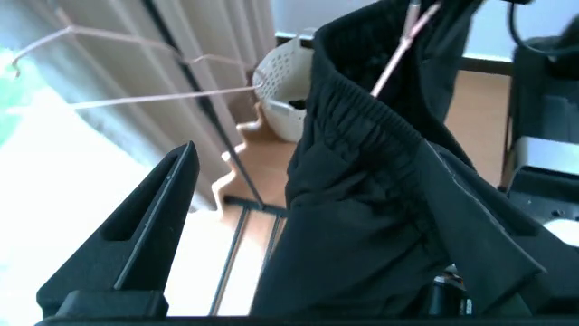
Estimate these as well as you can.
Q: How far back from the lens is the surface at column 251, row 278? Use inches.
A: About 51.7 inches.
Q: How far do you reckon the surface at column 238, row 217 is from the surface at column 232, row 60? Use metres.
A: About 0.734 metres.
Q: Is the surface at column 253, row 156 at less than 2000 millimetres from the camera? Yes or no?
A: Yes.
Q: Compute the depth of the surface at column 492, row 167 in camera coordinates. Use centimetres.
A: About 138.8 centimetres.
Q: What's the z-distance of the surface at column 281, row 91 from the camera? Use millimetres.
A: About 1622 millimetres.
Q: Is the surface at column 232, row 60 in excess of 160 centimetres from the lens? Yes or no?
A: No.
